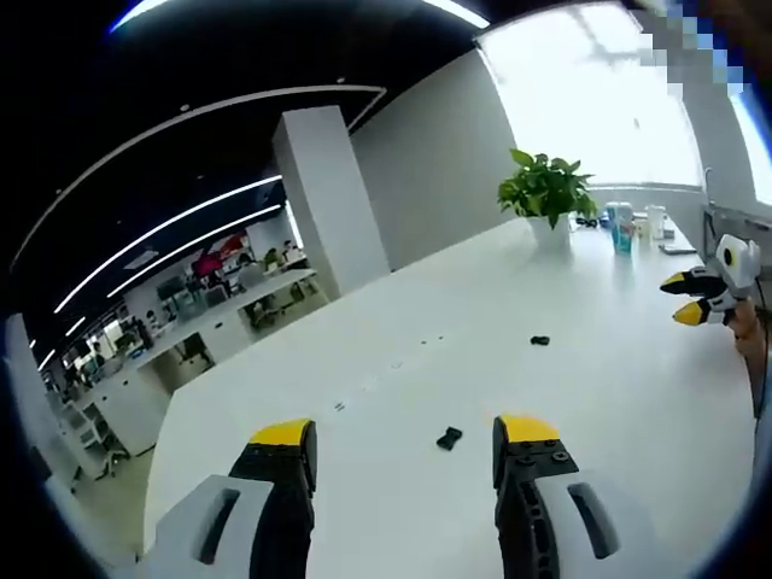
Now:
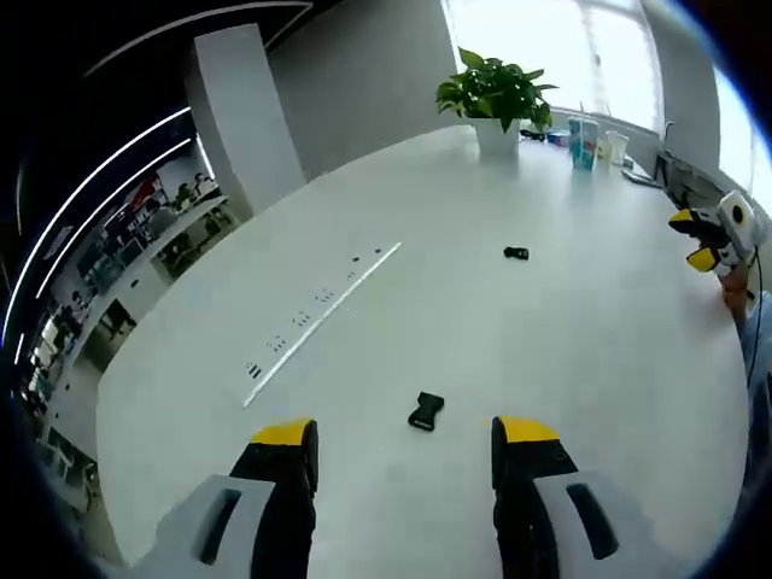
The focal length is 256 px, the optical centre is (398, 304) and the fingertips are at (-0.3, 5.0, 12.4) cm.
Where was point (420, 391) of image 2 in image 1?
[448, 426]
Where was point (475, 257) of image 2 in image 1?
[511, 341]
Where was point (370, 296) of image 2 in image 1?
[419, 370]
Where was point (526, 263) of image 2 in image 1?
[548, 348]
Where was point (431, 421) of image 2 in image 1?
[451, 445]
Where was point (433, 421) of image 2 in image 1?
[453, 446]
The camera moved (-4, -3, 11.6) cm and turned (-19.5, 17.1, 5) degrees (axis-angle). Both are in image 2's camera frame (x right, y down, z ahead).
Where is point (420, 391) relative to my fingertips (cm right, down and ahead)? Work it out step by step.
In image 1: (448, 426)
Lens distortion: too large to triangulate
Depth ≈ 20.3 cm
Right of the camera ≈ 1.8 cm
Down from the camera ≈ 7.2 cm
From the fingertips = (right, down, depth) - fingertips = (1.8, 7.2, 20.3) - (-0.3, 5.0, 12.4) = (2.1, 2.2, 7.9) cm
If I closed now, would that point be between the fingertips? no
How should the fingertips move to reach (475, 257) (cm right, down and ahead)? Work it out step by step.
In image 1: (511, 341)
Lens distortion: too large to triangulate
Depth ≈ 31.2 cm
Right of the camera ≈ 9.8 cm
Down from the camera ≈ -5.9 cm
From the fingertips = (right, down, depth) - fingertips = (9.8, -5.9, 31.2) - (-0.3, 5.0, 12.4) = (10.1, -10.9, 18.8) cm
If I closed now, would that point be between the fingertips? no
